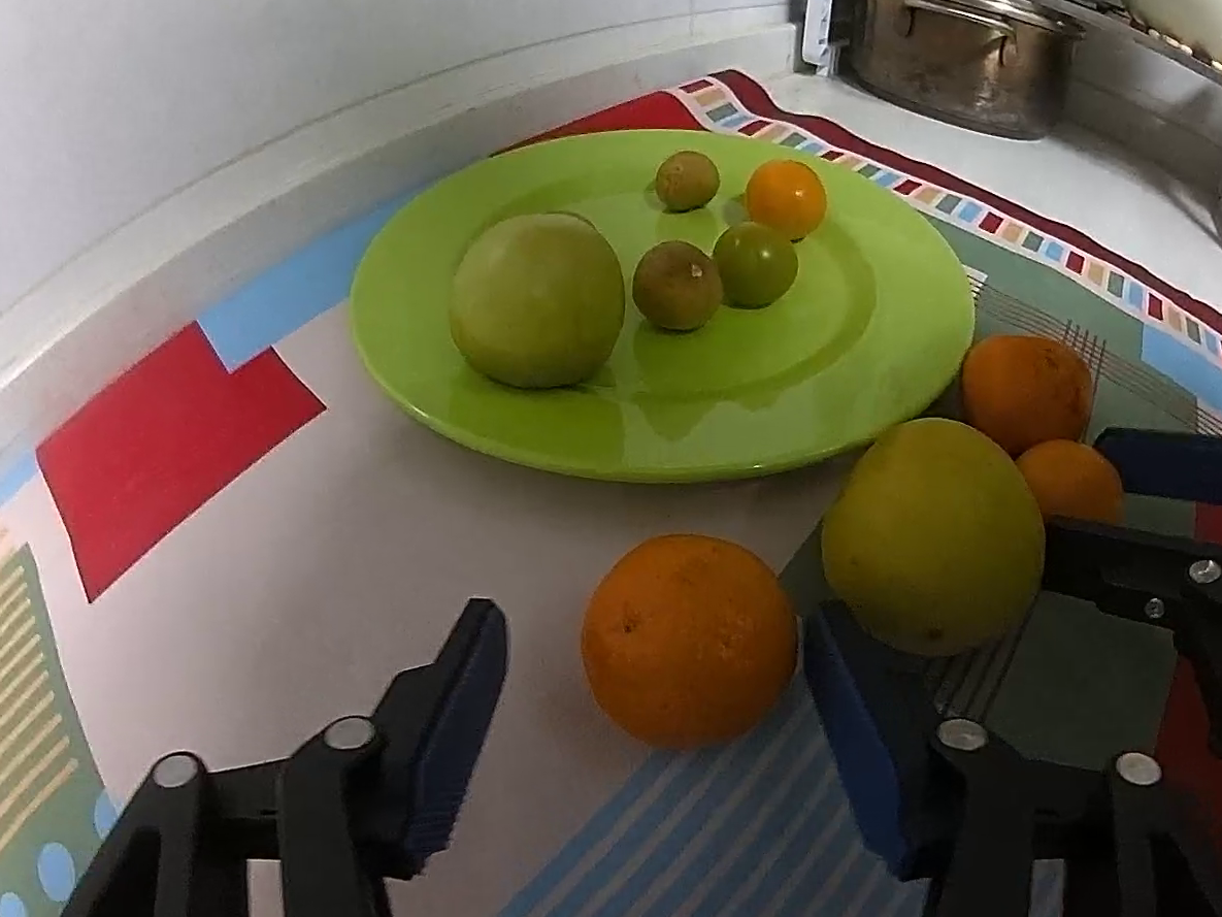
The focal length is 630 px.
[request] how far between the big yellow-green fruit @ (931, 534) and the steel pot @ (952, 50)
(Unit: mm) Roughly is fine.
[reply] 425 mm
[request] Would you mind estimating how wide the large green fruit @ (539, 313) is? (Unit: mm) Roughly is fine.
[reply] 48 mm
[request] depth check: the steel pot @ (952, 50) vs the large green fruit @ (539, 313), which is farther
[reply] the steel pot
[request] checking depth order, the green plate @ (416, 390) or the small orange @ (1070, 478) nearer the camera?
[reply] the small orange
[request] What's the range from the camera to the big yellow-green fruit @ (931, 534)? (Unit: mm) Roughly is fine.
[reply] 106 mm
